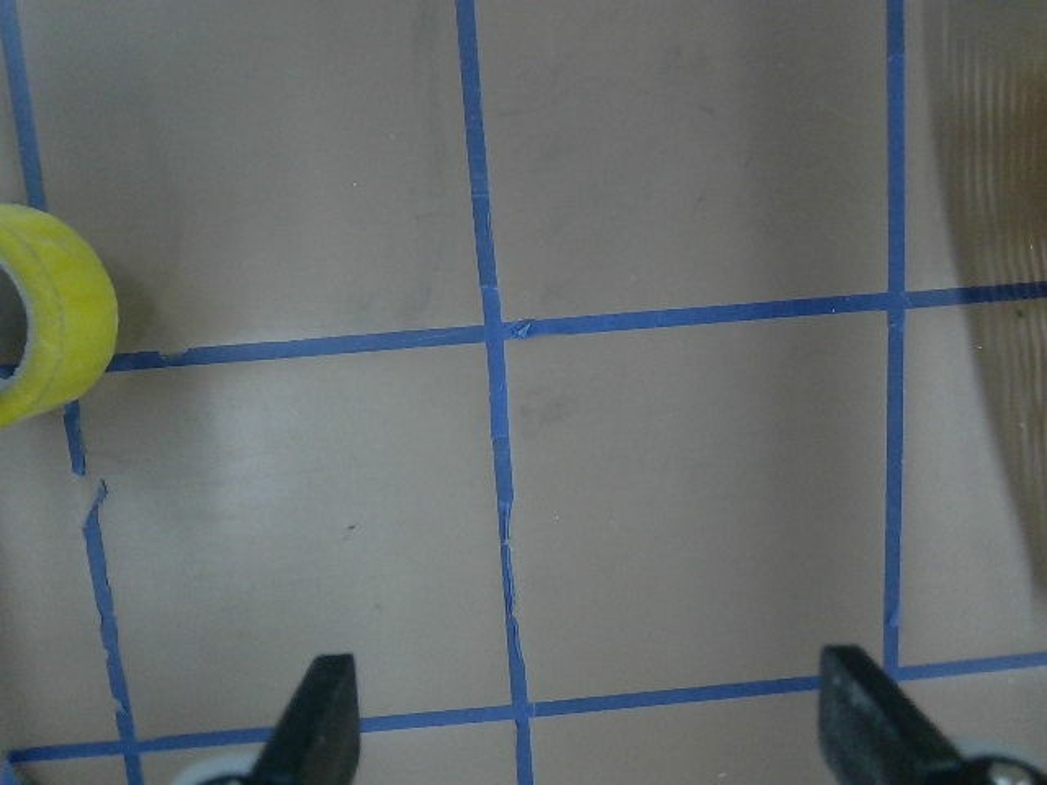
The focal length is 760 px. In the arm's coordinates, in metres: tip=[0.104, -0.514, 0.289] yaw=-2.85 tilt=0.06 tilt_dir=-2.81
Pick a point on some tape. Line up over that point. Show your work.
Tape: pixel (56, 311)
Going straight down, the gripper lands at: (521, 446)
Gap right in the picture ≈ -0.230 m
Gap up in the picture ≈ 0.083 m
Picture right, in the arm's axes = (cos(yaw), sin(yaw)) = (cos(-2.85), sin(-2.85)) = (-0.958, -0.287)
Picture up, in the arm's axes = (-sin(yaw), cos(yaw)) = (0.287, -0.958)
Move = gap right * picture right + gap up * picture up = -0.230 * (-0.958, -0.287) + 0.083 * (0.287, -0.958) = (0.244, -0.014) m
New position = tip + move = (0.104, -0.514) + (0.244, -0.014) = (0.348, -0.528) m
Distance to move = sqrt(0.244^2 + (-0.014)^2) = 0.244 m
Already lined up (within 0.02 m)? 0.244 >= 0.02, so no
